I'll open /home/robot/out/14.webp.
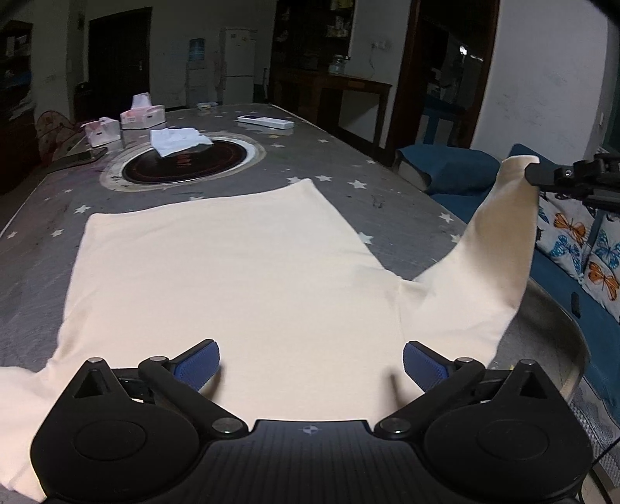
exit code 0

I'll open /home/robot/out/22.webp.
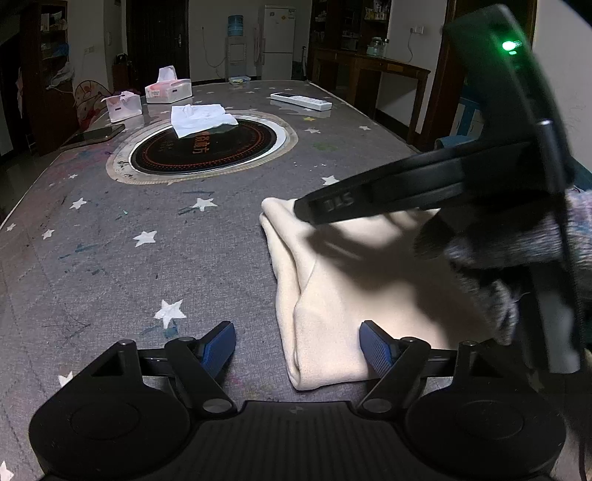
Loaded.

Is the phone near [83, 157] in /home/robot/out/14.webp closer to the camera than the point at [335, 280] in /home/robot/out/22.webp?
No.
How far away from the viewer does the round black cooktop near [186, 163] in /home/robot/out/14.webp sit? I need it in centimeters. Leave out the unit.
44.3
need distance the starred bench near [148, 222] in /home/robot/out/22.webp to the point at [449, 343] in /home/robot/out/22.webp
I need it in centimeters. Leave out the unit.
27.1
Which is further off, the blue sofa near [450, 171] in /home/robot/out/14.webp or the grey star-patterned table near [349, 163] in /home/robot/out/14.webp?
blue sofa
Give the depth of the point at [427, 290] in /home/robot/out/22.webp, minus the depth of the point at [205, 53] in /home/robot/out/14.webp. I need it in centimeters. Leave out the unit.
-316.6
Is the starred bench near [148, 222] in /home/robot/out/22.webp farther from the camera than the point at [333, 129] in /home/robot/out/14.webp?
No.
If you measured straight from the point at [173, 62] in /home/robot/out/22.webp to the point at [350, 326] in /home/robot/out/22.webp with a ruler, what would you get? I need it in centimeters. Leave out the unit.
493.4
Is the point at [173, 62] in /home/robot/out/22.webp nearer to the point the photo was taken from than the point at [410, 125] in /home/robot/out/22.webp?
No.
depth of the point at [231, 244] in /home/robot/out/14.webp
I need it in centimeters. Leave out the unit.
26.0
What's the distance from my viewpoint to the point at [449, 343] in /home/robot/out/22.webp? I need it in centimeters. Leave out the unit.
14.9
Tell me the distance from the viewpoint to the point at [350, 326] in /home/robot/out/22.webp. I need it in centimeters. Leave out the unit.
15.4
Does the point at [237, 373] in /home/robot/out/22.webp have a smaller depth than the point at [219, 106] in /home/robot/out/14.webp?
Yes.
